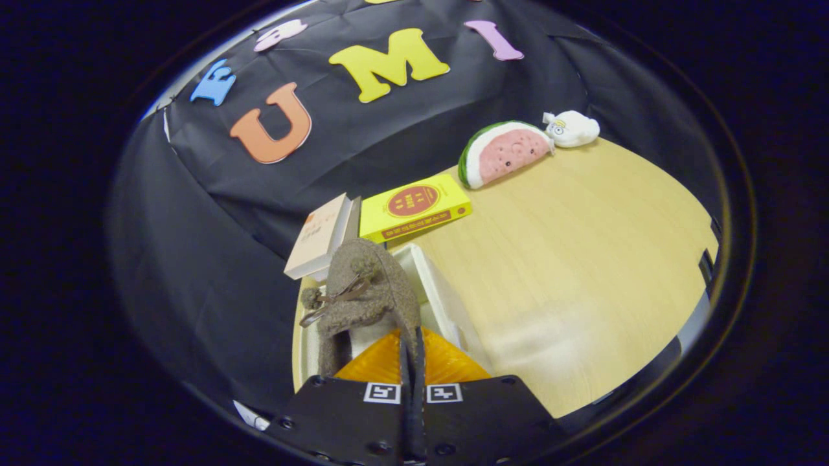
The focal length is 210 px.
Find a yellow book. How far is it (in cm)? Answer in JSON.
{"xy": [414, 206], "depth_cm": 48.9}
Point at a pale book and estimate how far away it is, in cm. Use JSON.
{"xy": [320, 236], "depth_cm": 47.8}
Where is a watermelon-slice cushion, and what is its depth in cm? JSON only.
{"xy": [505, 154], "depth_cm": 46.1}
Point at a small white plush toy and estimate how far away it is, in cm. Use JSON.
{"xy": [572, 128], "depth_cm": 41.4}
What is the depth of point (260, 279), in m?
0.720
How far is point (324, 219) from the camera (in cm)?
55.0
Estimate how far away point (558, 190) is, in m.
0.420
